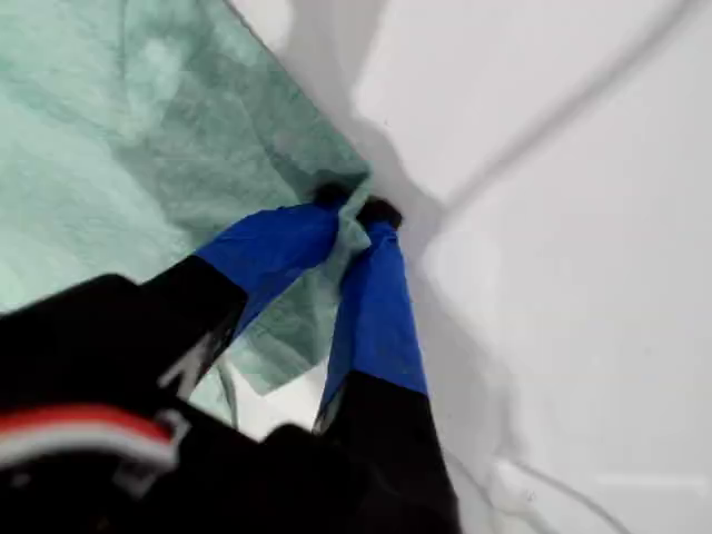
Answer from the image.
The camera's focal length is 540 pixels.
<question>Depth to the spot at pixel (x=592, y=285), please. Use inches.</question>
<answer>Somewhere near 8 inches.</answer>
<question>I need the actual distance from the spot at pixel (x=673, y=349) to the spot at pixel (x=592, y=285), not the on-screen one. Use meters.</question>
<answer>Straight line: 0.04 meters.</answer>
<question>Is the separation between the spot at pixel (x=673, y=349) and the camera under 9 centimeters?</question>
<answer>no</answer>
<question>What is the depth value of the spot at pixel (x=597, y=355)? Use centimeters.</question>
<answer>It's about 22 centimeters away.</answer>
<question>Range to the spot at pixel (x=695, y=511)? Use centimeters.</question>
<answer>I'd say 25 centimeters.</answer>
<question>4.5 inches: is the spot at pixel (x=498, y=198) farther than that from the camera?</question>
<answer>yes</answer>
